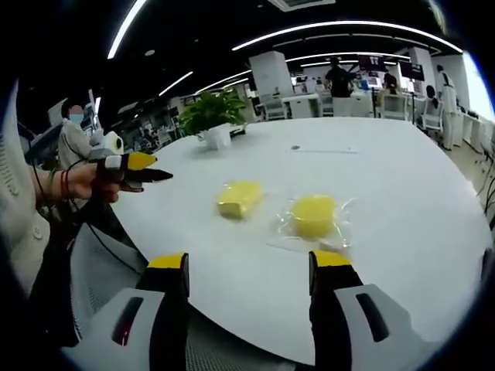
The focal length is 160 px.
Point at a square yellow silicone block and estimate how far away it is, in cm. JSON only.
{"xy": [241, 196], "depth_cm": 35.6}
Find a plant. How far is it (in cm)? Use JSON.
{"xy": [212, 111], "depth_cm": 74.6}
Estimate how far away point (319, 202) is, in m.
0.269
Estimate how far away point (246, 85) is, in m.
5.130
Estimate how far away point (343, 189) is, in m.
0.335
